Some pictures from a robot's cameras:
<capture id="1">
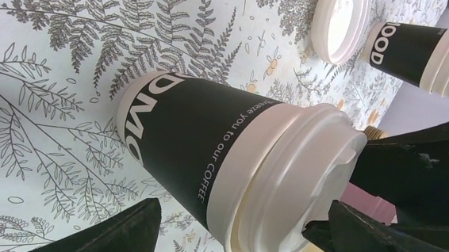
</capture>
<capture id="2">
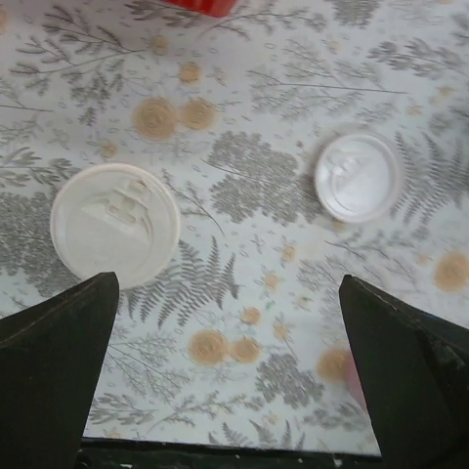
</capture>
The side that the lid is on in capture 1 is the right.
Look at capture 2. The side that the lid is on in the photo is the left.
